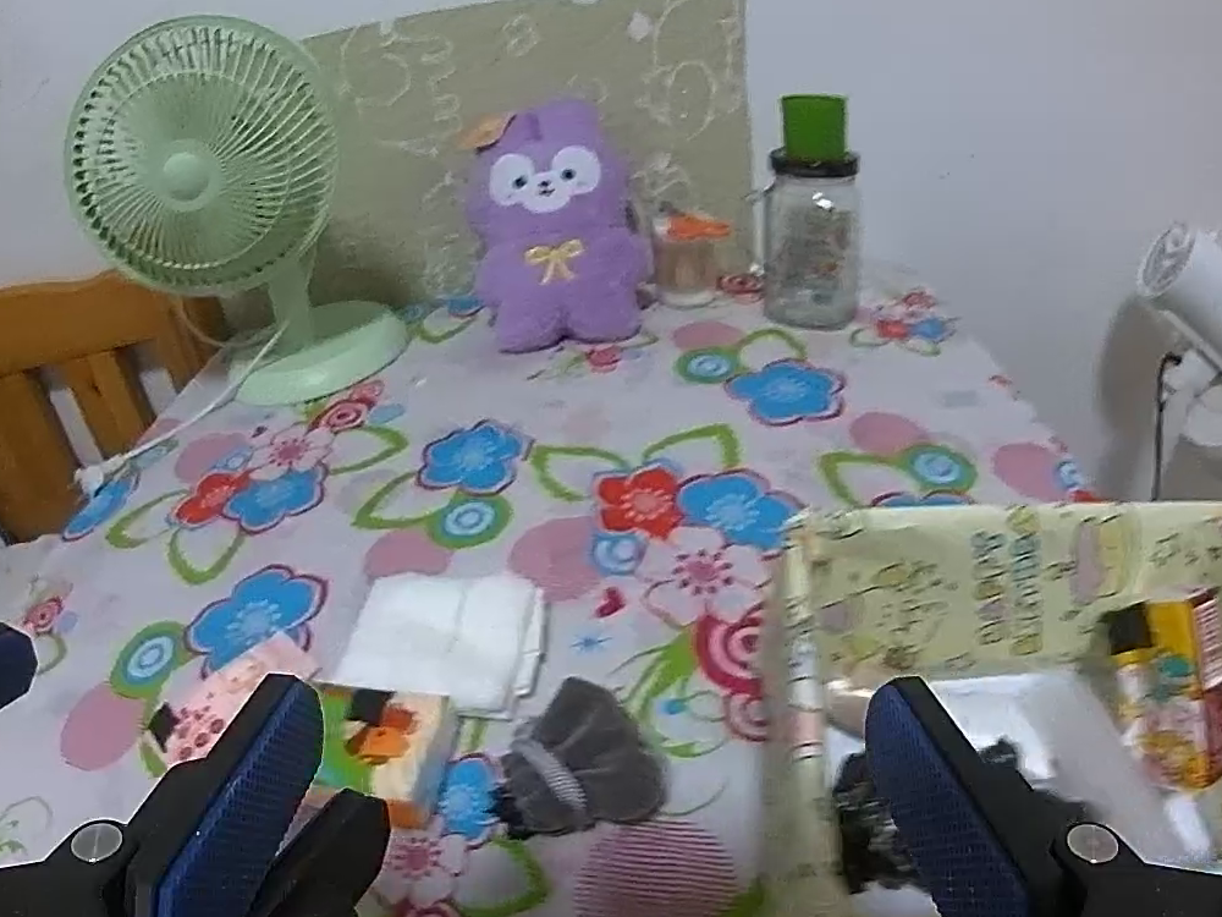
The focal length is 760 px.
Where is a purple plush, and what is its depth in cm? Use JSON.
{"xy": [556, 219], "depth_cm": 56.7}
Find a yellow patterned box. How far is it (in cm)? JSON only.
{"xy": [989, 574], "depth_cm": 24.9}
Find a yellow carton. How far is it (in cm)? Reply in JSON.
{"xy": [1174, 693], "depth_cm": 20.1}
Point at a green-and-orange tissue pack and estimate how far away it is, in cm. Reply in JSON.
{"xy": [375, 742], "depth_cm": 27.7}
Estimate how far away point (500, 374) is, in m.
0.575
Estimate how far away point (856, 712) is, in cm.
26.7
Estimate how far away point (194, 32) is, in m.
0.386
